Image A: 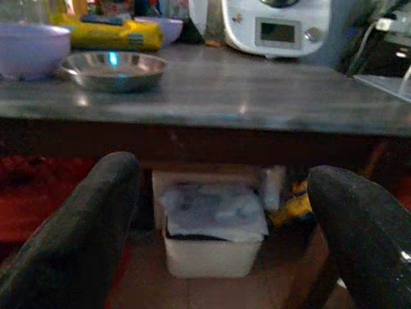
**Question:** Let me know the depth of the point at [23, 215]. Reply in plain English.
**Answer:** I'd estimate 54.3cm.

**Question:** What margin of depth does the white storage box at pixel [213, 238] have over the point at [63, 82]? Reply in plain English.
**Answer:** The white storage box at pixel [213, 238] is farther by 39.1cm.

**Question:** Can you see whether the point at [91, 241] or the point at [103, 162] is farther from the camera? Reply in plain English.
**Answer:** the point at [103, 162]

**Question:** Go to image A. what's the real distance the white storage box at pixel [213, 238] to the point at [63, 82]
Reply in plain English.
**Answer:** Straight line: 58.3cm.

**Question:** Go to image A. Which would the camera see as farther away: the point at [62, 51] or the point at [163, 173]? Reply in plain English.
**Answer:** That's the point at [163, 173].

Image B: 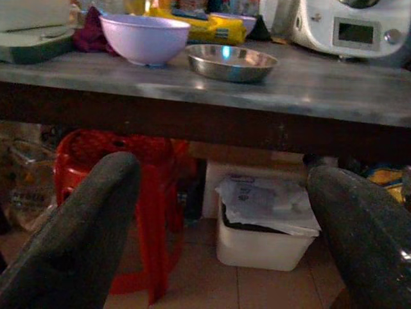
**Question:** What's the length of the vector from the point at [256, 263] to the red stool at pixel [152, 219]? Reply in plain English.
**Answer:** Around 46.4cm, point to point.

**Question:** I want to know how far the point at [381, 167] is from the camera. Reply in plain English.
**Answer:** 80.7cm from the camera.

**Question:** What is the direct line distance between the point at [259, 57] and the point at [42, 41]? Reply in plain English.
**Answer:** Best guess: 35.5cm.

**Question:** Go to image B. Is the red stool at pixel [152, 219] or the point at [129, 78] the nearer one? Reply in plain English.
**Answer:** The point at [129, 78] is the nearer one.

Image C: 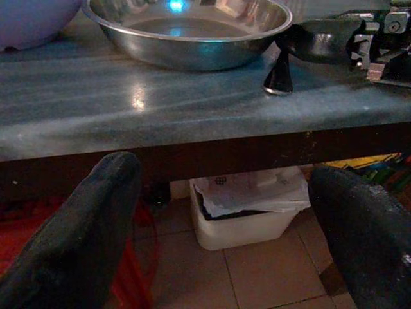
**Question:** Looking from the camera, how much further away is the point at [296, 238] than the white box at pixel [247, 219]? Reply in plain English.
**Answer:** That's about 20.5cm.

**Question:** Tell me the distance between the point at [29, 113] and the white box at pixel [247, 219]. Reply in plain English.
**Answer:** It comes to 62.1cm.

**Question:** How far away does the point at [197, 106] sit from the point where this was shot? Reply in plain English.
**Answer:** It's about 16.1cm away.

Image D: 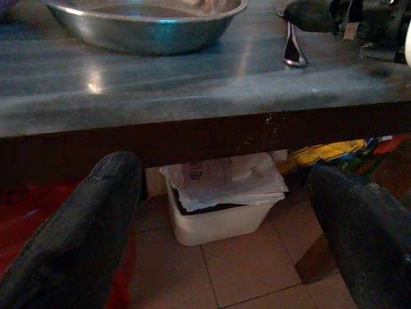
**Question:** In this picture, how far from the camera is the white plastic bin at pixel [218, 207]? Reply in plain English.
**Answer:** Estimated at 67.6cm.

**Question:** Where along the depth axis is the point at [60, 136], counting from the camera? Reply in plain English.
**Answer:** Somewhere near 14.7cm.

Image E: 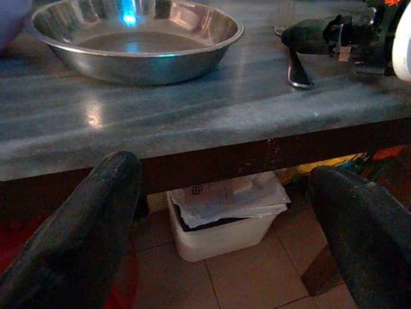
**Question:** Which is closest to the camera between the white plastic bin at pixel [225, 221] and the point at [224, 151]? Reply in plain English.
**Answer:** That would be the point at [224, 151].

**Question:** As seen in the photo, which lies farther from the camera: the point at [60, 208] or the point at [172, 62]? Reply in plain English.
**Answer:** The point at [172, 62] is the more distant one.

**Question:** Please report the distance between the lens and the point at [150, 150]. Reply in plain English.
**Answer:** Its depth is about 15.5cm.

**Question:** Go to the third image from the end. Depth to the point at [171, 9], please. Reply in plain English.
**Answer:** Its depth is about 24.9cm.

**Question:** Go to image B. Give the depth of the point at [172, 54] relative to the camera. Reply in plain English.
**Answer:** Estimated at 42.6cm.

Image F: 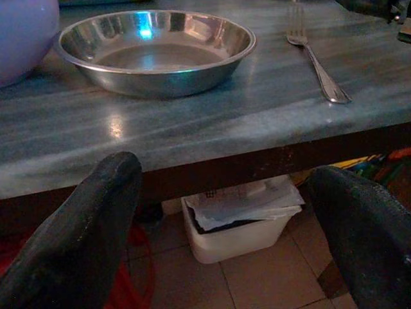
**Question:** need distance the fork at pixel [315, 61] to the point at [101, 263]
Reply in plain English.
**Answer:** approx 24.9cm

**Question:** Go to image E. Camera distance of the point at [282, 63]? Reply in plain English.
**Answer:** I'd say 23.0cm.

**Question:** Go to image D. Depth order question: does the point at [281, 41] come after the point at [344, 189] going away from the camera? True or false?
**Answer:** True

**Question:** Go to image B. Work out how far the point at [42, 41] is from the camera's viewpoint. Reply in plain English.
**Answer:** Close to 39.8cm.

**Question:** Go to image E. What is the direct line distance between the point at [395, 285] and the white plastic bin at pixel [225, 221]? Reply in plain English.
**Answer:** Best guess: 62.9cm.

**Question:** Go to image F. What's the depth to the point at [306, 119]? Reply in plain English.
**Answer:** The depth is 18.2cm.

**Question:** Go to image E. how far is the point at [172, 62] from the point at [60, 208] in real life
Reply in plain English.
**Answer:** roughly 12.9cm

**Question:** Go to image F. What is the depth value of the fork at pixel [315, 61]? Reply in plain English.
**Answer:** Somewhere near 24.5cm.

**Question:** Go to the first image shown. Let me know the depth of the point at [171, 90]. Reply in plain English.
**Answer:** Somewhere near 39.8cm.

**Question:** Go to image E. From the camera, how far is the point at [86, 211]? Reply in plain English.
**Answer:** I'd estimate 6.2cm.

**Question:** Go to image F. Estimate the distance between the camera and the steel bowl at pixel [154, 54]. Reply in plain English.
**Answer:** Looks like 24.0cm.

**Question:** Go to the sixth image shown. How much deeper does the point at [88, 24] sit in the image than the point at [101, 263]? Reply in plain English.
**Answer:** My estimate is 15.9cm.

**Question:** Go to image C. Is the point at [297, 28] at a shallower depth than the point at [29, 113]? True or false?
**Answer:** False

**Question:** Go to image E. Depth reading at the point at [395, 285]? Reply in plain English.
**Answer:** That's 6.1cm.

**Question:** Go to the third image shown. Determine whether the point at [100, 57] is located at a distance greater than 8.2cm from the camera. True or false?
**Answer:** True

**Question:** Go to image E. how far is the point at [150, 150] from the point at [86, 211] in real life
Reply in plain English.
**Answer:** About 9.5cm.

